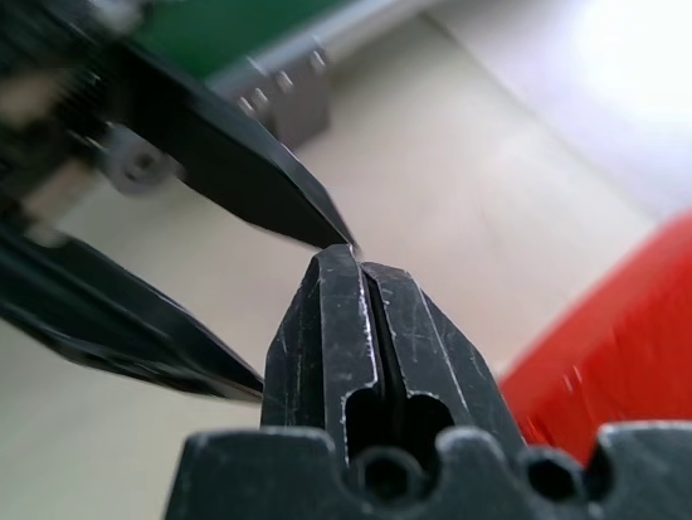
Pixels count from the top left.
Along the camera's viewing axis, pixel 262,193 is 13 centimetres out.
Along the camera's viewing axis, pixel 688,141 is 29 centimetres out.
Along the camera's viewing axis, pixel 42,164 is 10 centimetres out.
